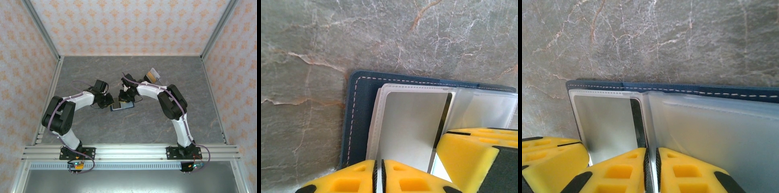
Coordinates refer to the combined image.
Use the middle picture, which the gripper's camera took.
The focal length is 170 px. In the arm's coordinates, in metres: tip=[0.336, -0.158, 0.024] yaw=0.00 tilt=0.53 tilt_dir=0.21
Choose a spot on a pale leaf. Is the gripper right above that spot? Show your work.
Pale leaf: at (409, 126)
Going straight down, the gripper lands at: (372, 160)
Error right in the image ≈ 0.027 m
Error up in the image ≈ 0.015 m
Image right, in the arm's axes = (cos(yaw), sin(yaw)) = (cos(0.00), sin(0.00)) = (1.000, 0.000)
Image up, in the arm's axes = (-sin(yaw), cos(yaw)) = (0.000, 1.000)
Move = error right · image right + error up · image up = 0.027 · (1.000, 0.000) + 0.015 · (0.000, 1.000) = (0.027, 0.015) m
Goal = tip + move = (0.336, -0.158) + (0.027, 0.015) = (0.363, -0.143) m
Length of the move = √(0.027² + 0.015²) = 0.031 m
Lined up (within 0.02 m)? 0.031 ≥ 0.02, so no
